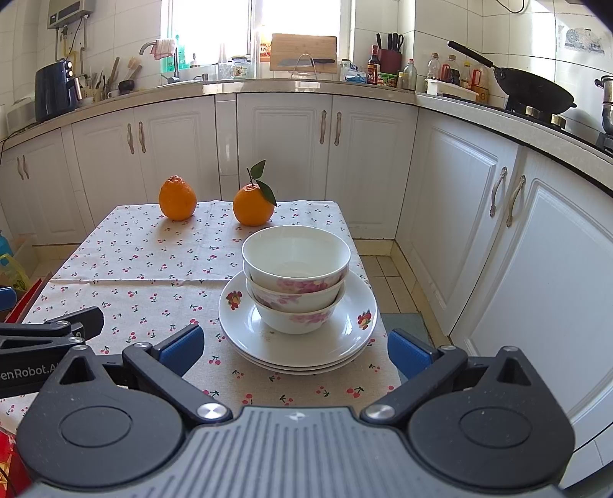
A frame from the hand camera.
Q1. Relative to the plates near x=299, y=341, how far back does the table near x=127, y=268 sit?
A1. 11.9 cm.

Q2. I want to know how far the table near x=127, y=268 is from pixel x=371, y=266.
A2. 115.2 cm.

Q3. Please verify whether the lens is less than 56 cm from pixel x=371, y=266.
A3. No.

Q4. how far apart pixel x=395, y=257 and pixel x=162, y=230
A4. 114.7 cm.

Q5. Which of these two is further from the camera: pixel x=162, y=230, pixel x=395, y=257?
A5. Pixel x=395, y=257.

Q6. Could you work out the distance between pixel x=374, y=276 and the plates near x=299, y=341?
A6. 106.5 cm.

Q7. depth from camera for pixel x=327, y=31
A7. 123.3 cm.

